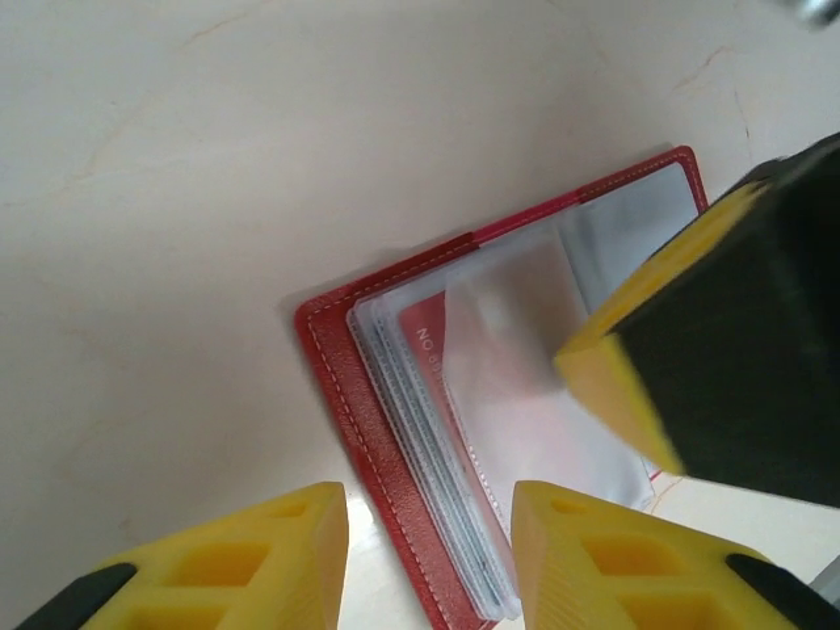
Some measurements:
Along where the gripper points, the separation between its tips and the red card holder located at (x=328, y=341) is 4.8 cm.
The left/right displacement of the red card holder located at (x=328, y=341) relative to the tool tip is 2.6 cm left.
